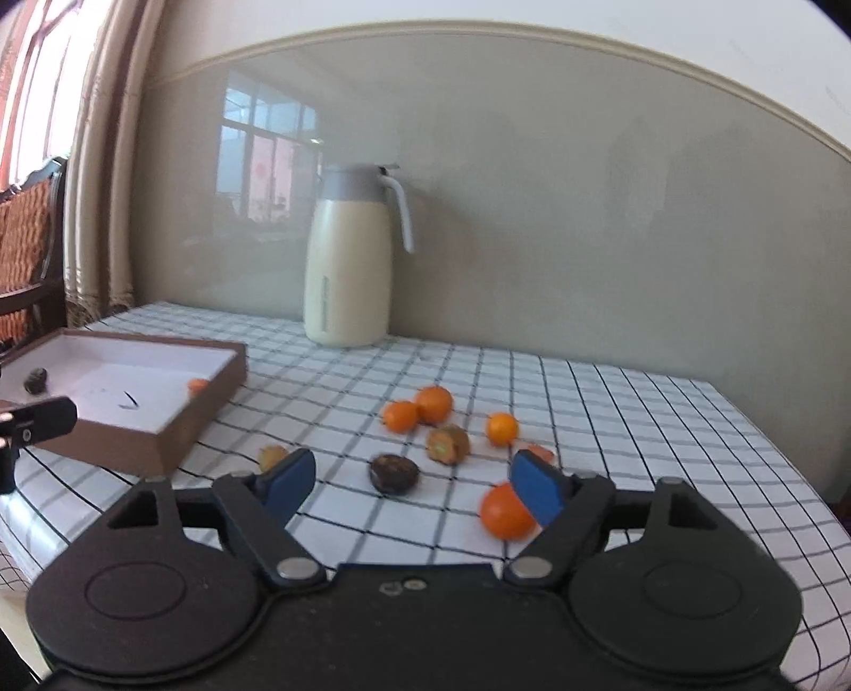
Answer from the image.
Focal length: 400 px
> Which would you need a bigger bag to carry, the dark round fruit at column 393, row 473 or the cream jug?
the cream jug
> From the camera's view, which side of the cream jug should you push, left or right, to slide it away from the bigger orange at column 506, row 512?
right
> If the ratio of the length of the dark round fruit at column 393, row 473 to the length of the cream jug were reported as less than 1, would that be an error?
no
> Suppose you skip the cream jug except when it is farther from the camera than the dark round fruit at column 393, row 473. Do you skip the cream jug?
no
> Which of the cream jug or the dark round fruit at column 393, row 473 could the wrist camera touch with a shorter straight move?
the dark round fruit
> When the cream jug is pulled away from the bigger orange at column 506, row 512, which side of the cream jug goes last, right or left?
right
